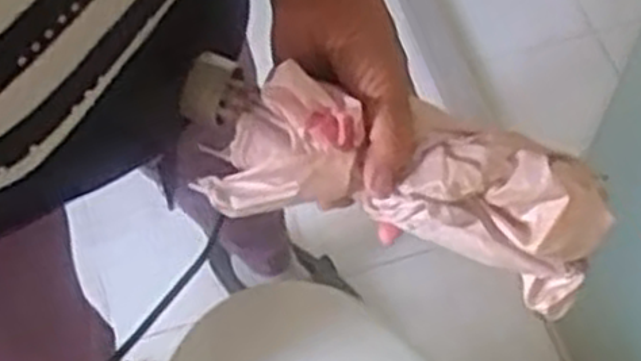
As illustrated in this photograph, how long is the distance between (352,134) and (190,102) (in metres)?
0.097

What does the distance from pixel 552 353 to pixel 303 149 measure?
953 millimetres

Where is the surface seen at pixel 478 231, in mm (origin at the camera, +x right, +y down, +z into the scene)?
(85, 28, 534)

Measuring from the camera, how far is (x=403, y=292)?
1447 mm

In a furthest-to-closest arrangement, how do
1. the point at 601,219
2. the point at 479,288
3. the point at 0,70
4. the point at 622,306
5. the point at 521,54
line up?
the point at 521,54
the point at 479,288
the point at 622,306
the point at 601,219
the point at 0,70

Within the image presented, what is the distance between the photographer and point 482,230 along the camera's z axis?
1.746 feet

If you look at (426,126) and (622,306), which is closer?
(426,126)

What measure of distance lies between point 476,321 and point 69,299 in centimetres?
73.0

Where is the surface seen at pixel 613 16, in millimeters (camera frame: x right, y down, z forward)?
(522, -292, 1751)

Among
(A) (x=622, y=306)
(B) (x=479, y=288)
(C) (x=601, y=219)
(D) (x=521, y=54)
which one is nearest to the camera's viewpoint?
(C) (x=601, y=219)

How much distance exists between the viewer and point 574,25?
5.838 feet

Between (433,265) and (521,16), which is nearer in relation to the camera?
(433,265)

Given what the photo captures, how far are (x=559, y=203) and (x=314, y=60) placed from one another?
154 millimetres

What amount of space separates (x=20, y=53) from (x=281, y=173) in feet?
0.761

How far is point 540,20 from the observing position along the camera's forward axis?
183.3 cm

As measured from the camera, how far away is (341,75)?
0.541 meters

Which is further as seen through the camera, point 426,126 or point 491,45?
point 491,45

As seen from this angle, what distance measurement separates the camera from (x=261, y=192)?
1.798ft

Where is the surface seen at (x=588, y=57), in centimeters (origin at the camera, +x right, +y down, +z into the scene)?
(47.9, -21.9, 175.6)

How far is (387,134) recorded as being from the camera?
1.744ft

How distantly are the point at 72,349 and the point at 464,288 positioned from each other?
28.51 inches

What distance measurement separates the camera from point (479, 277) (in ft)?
4.711

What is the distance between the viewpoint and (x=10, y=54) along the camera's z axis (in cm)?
32.8
